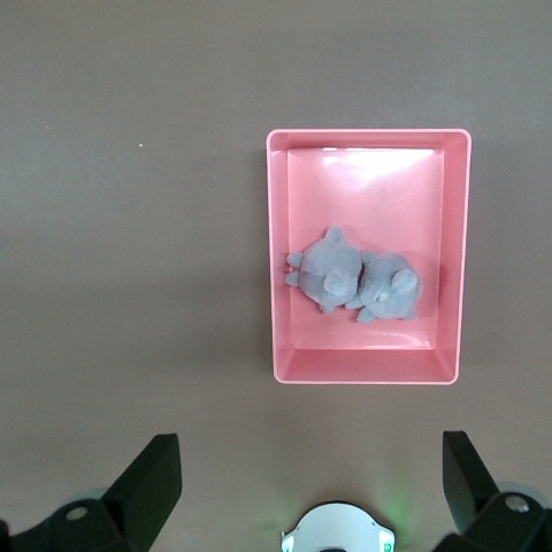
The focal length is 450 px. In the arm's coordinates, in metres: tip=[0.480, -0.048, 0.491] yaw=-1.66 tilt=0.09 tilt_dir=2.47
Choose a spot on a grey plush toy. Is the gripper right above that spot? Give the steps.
Grey plush toy: pixel (352, 281)
Where the gripper would land: (345, 261)
Gap right in the image ≈ 0.009 m
Gap up in the image ≈ -0.026 m
Image right, in the arm's axes = (cos(yaw), sin(yaw)) = (cos(-1.66), sin(-1.66)) = (-0.089, -0.996)
Image up, in the arm's axes = (-sin(yaw), cos(yaw)) = (0.996, -0.089)
Move = gap right × image right + gap up × image up = 0.009 × (-0.089, -0.996) + (-0.026) × (0.996, -0.089) = (-0.027, -0.007) m
New position = tip + move = (0.480, -0.048) + (-0.027, -0.007) = (0.453, -0.055) m
Distance to move = √((-0.027)² + (-0.007)²) = 0.028 m
Lined up (within 0.02 m)? 0.028 ≥ 0.02, so no
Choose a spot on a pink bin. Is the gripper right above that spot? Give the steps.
Pink bin: pixel (458, 252)
Where the gripper would land: (345, 261)
Gap right in the image ≈ 0.144 m
Gap up in the image ≈ 0.013 m
Image right, in the arm's axes = (cos(yaw), sin(yaw)) = (cos(-1.66), sin(-1.66)) = (-0.089, -0.996)
Image up, in the arm's axes = (-sin(yaw), cos(yaw)) = (0.996, -0.089)
Move = gap right × image right + gap up × image up = 0.144 × (-0.089, -0.996) + 0.013 × (0.996, -0.089) = (0.000, -0.145) m
New position = tip + move = (0.480, -0.048) + (0.000, -0.145) = (0.480, -0.193) m
Distance to move = √(0.000² + (-0.145)²) = 0.145 m
Lined up (within 0.02 m)? 0.145 ≥ 0.02, so no
